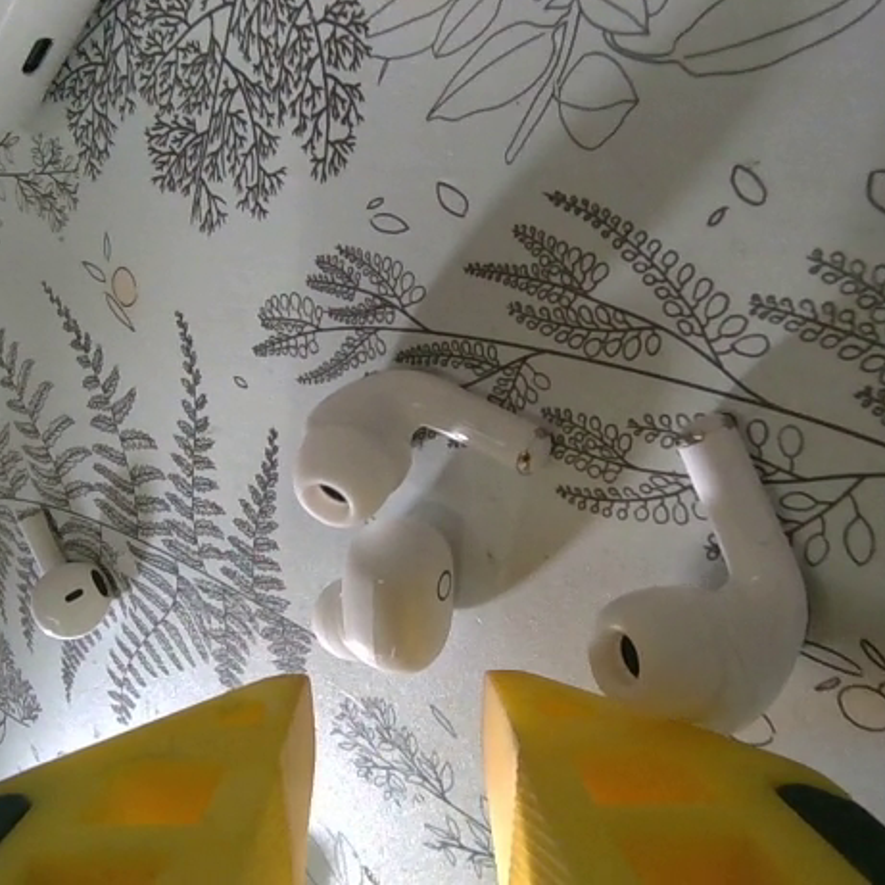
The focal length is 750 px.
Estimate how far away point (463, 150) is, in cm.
9.2
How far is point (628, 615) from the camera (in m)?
0.075
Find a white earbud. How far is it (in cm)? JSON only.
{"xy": [701, 655], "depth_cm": 7.2}
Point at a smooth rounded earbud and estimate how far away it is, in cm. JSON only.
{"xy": [381, 617], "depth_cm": 9.9}
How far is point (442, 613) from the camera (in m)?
0.102
